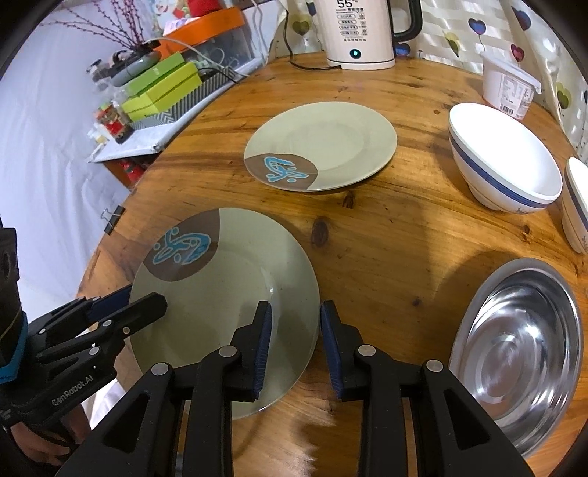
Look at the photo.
* **the spot at 218,190/the spot at 382,214 closer to camera:** the spot at 382,214
* **viewer distance to the spot at 328,186:** 16.3 cm
* **the spot at 99,215 range from camera:** 79.0 cm
* **the spot at 348,76 distance to camera:** 30.1 cm
